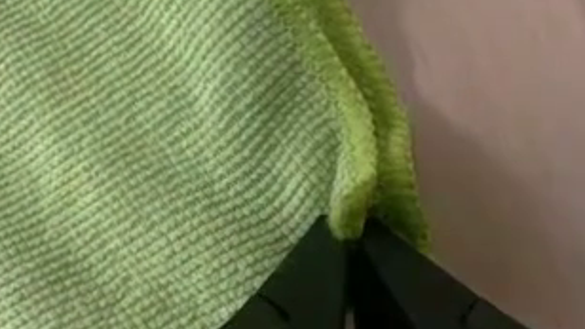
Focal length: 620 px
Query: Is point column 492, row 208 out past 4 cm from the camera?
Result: yep
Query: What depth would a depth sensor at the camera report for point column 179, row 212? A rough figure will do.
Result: 11 cm
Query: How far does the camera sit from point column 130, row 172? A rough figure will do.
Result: 11 cm
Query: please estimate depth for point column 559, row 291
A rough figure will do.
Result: 10 cm
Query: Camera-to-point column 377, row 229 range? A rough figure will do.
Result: 10 cm
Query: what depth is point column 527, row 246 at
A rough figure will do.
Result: 10 cm
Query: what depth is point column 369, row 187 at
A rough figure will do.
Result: 10 cm
